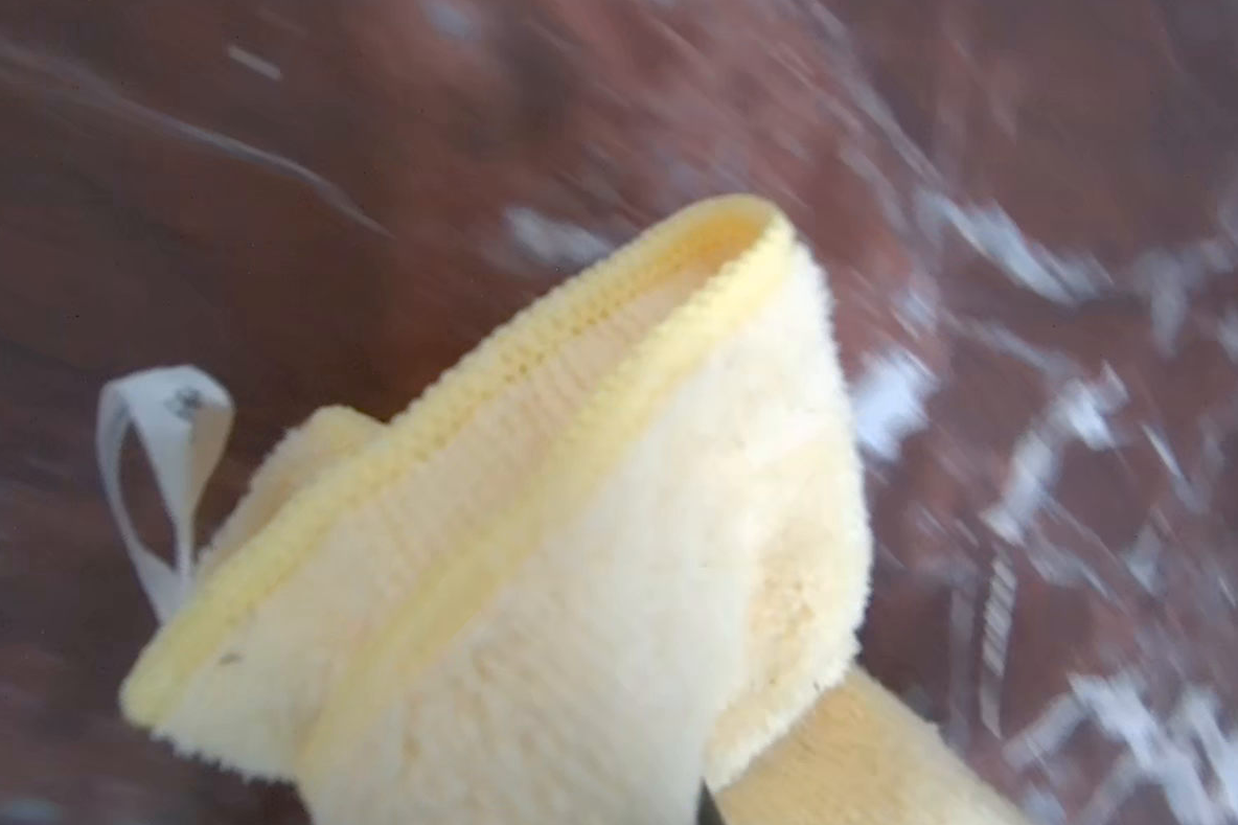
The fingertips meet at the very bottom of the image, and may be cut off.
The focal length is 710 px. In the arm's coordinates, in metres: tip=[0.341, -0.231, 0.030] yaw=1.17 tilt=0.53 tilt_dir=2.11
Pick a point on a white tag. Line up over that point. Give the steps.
White tag: at (159, 468)
Spot straight below the gripper: (579, 795)
Offset right in the picture ≈ -0.052 m
Offset up in the picture ≈ 0.042 m
Picture right, in the arm's axes = (cos(yaw), sin(yaw)) = (cos(1.17), sin(1.17)) = (0.390, 0.921)
Picture up, in the arm's axes = (-sin(yaw), cos(yaw)) = (-0.921, 0.390)
Move = offset right × picture right + offset up × picture up = -0.052 × (0.390, 0.921) + 0.042 × (-0.921, 0.390) = (-0.059, -0.032) m
Target = tip + move = (0.341, -0.231) + (-0.059, -0.032) = (0.282, -0.263) m
Distance to move = √((-0.059)² + (-0.032)²) = 0.067 m
Lined up already (within 0.02 m)? 0.067 ≥ 0.02, so no
